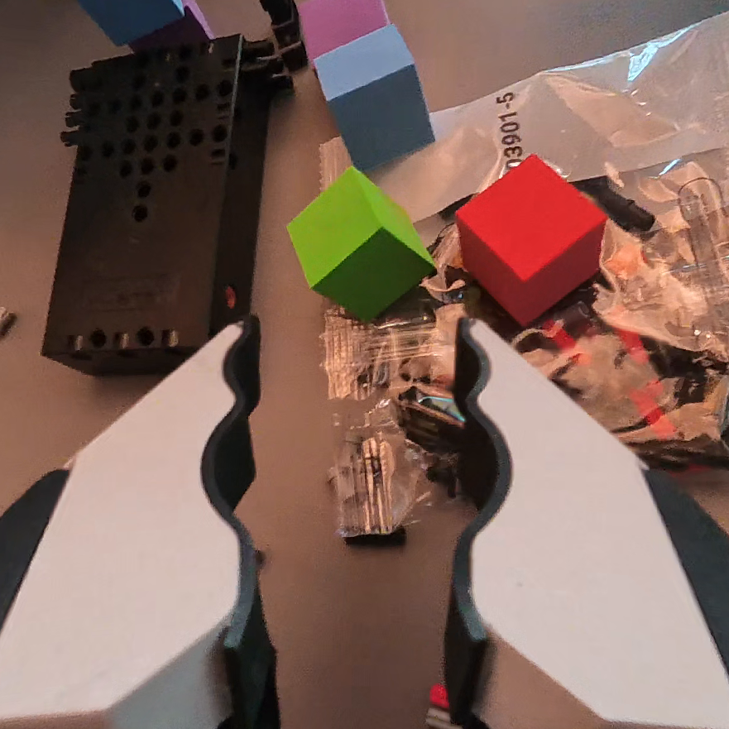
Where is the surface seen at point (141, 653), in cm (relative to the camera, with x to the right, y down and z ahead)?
(-2.3, 3.0, 6.7)

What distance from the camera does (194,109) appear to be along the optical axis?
0.212 metres

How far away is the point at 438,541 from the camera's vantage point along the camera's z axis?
0.177 metres

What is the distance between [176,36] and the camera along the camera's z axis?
0.234 m

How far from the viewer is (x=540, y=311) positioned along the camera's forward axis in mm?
175

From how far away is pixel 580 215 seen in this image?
15.4cm

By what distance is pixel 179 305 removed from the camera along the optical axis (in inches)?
7.57

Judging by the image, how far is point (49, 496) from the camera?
87mm

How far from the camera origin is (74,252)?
20.8cm

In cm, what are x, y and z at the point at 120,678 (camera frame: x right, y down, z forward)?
(-2.4, 3.1, 6.4)

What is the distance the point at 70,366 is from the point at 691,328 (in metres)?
0.192

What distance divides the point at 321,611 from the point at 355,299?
8.6 cm

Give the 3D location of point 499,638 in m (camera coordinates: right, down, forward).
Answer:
(0.014, 0.029, 0.068)

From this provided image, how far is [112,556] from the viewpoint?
0.078 meters
